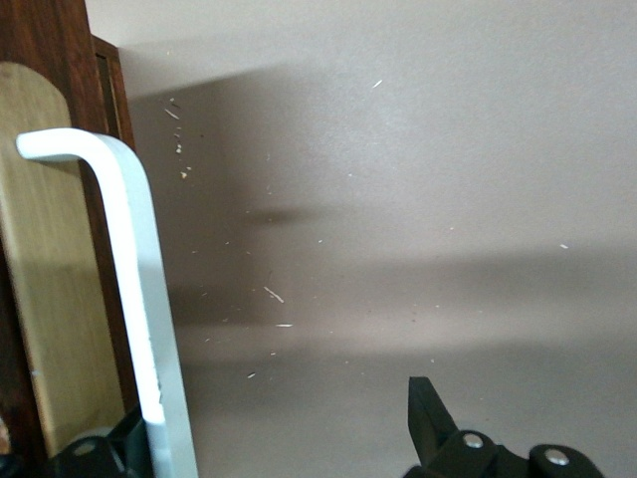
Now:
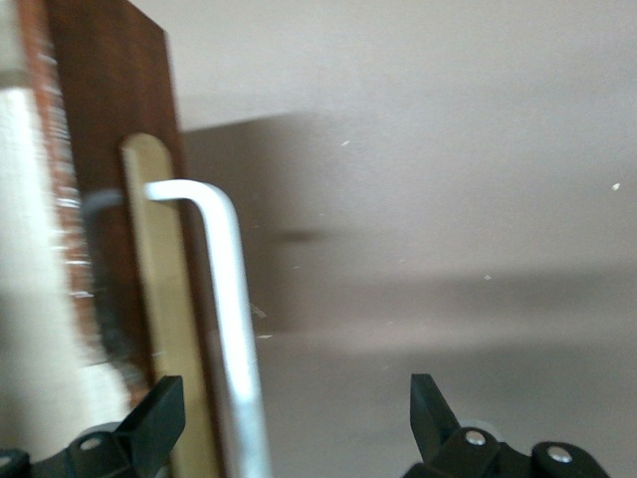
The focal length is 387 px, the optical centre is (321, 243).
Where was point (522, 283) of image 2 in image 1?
[610, 251]
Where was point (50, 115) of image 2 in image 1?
out of view
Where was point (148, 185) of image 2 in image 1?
moved
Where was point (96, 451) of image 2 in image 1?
on the gripper
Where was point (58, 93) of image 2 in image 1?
out of view
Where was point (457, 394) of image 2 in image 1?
[523, 393]
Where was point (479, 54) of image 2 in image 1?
out of view
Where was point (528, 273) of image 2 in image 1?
[619, 238]
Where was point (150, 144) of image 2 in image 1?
moved
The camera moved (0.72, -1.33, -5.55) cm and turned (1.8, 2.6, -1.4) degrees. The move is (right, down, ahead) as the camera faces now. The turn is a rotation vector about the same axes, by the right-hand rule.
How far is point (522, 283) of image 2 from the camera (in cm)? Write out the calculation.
In image 1: (610, 251)
Lens distortion: small
With the camera's turn undone = (610, 251) rotated by (-1.8, -2.6, 1.4) degrees = (583, 269)
Parallax in x = 583 − 522 = 61 px
Pixels from centre = 583 − 321 = 262 px
Depth = (focal length × move right − pixels from centre × move ahead) ÷ parallax = (387 × 0.72 − 262 × (-5.55)) ÷ 61 = (278.64 − (-1454.1)) ÷ 61 = 1732.74 ÷ 61 = 28.4 cm
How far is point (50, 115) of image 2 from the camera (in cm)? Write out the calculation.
In image 1: out of view, so can't triangulate
Depth by eye ≈ 13.3 cm
